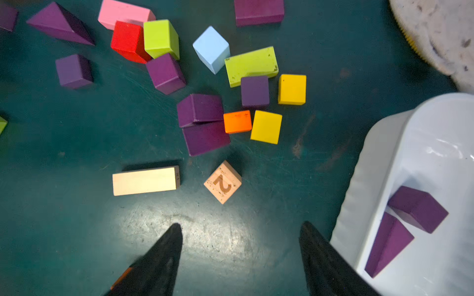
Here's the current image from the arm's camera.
> To slide the purple cube located at (254, 91) horizontally in the image until it touches the purple wedge, which way does the purple cube located at (254, 91) move, right or left?
right
> A mislabeled point sits on the purple block located at (418, 208) although it was supposed to mark the purple cube located at (254, 91). Is the mistake an offset to the left or right?
right
> Suppose the robot is aiming for the purple wedge but is positioned above the numbered wooden cube located at (223, 182) by mistake. To fix this, should it move left or right?
right
> Suppose the picture is drawn on a screen starting at its bottom row. Which shows up first, the purple wedge or the purple cube located at (254, 91)?
the purple wedge
> Turn the photo upside down with a half-turn. Is the purple block located at (418, 208) then to the right or left of the numbered wooden cube located at (223, 182)?
left
